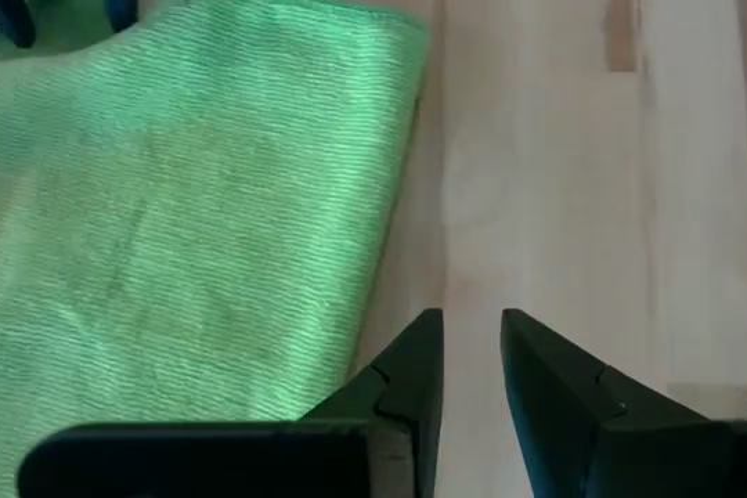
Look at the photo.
<question>Report fingertip-to-green cloth @ (199, 139) range. (Unit: centimeters)</question>
<answer>15.0</answer>
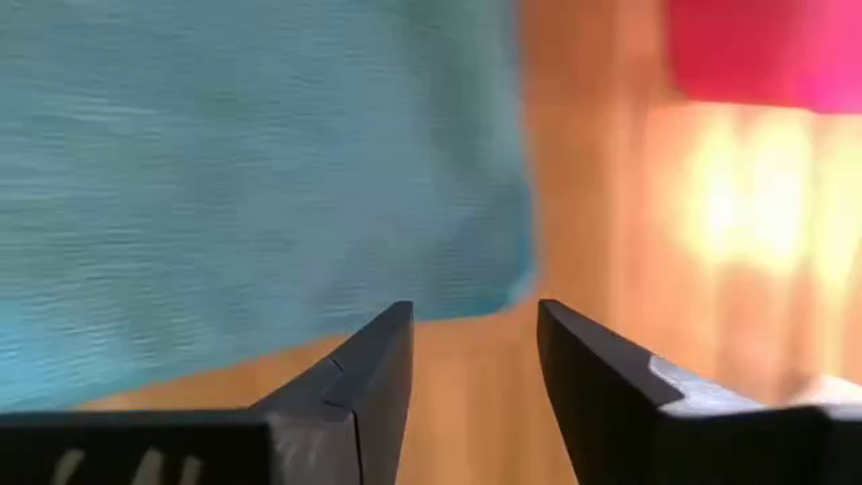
<question>Report fingertip-to-teal towel @ (264, 179) range. (Unit: centimeters)</question>
<answer>7.2</answer>
